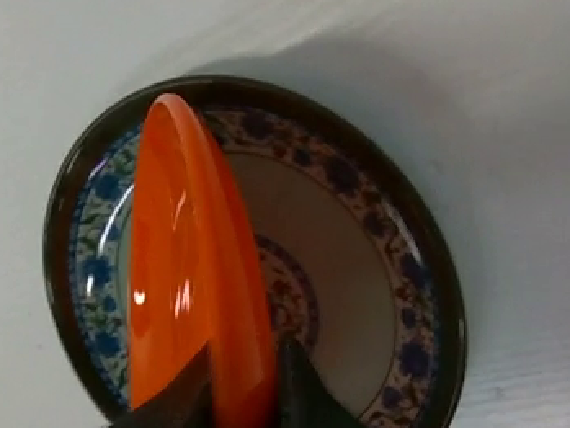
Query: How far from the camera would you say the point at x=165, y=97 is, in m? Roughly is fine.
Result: 0.18 metres.
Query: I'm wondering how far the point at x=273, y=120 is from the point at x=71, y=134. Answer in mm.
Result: 87 millimetres.
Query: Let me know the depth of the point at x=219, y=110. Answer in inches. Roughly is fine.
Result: 8 inches.
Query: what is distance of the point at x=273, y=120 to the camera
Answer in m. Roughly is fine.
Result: 0.19 metres.
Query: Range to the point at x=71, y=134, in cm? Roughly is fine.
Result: 23 centimetres.
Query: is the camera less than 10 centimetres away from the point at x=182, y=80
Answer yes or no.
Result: No.
